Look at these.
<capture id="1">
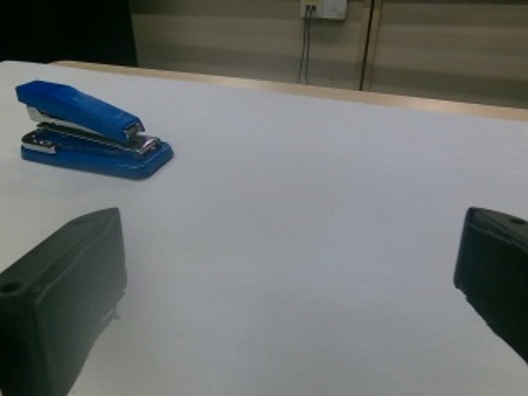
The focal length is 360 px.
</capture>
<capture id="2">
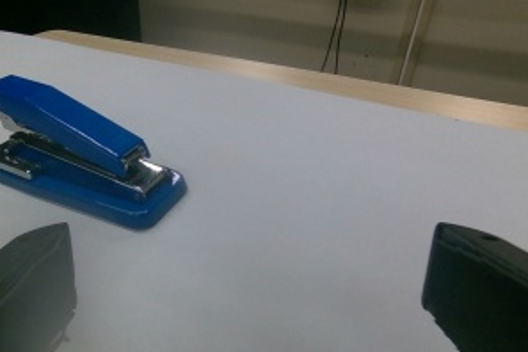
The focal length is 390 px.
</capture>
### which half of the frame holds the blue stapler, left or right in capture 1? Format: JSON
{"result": "left"}

